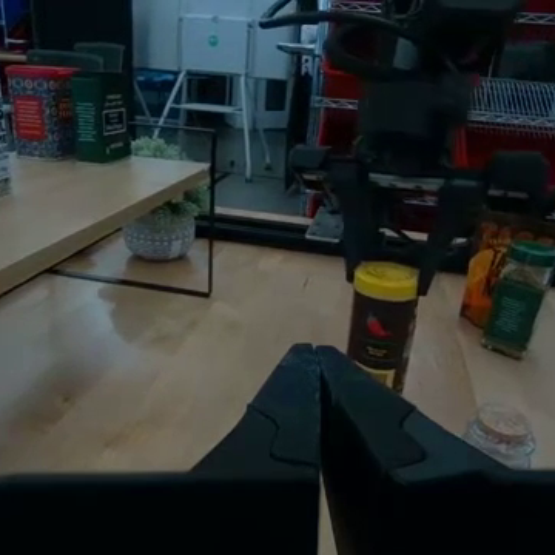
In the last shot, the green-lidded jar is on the right.
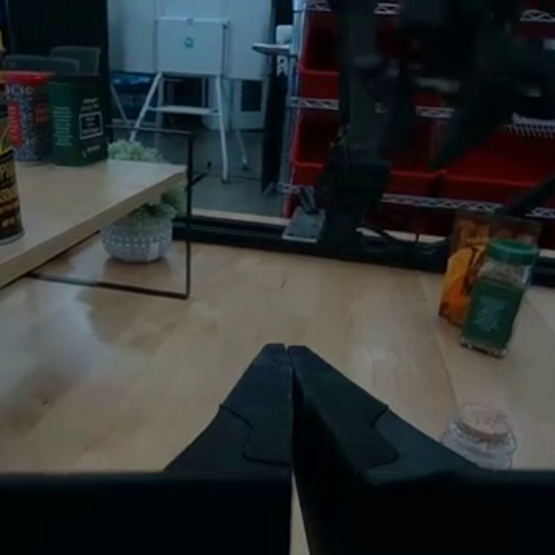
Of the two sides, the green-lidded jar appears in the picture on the right.
